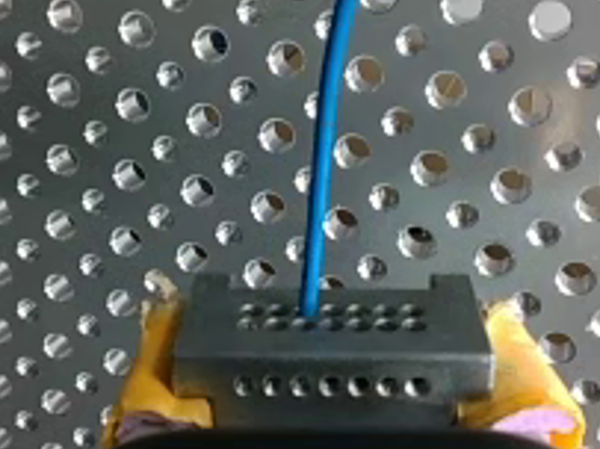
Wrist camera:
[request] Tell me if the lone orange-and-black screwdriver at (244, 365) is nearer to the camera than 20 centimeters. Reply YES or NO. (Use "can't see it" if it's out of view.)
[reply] can't see it
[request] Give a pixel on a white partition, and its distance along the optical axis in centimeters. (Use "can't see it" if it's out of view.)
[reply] can't see it
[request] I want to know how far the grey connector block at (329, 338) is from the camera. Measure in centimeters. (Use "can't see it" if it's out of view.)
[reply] About 12.0 centimeters from the camera.
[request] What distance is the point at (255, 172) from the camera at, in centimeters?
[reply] Roughly 23.3 centimeters from the viewpoint.
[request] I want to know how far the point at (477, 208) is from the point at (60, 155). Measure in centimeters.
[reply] I get 11.6 centimeters.
